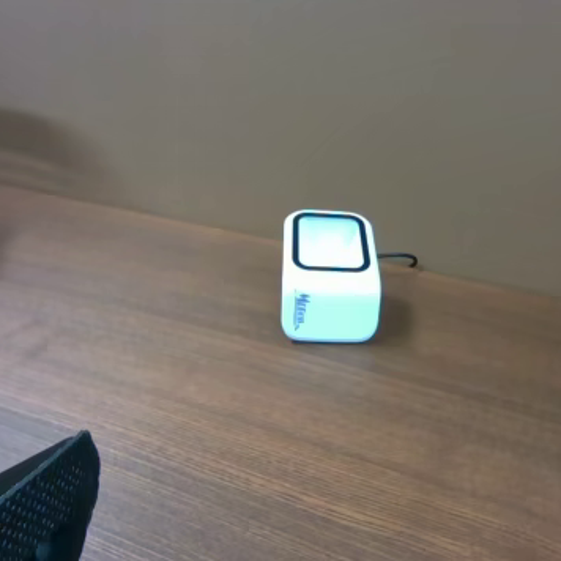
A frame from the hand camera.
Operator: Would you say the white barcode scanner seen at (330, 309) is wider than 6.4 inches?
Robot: No.
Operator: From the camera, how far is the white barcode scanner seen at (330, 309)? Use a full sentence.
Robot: Along the camera's viewing axis, the white barcode scanner seen at (330, 309) is 0.458 meters out.
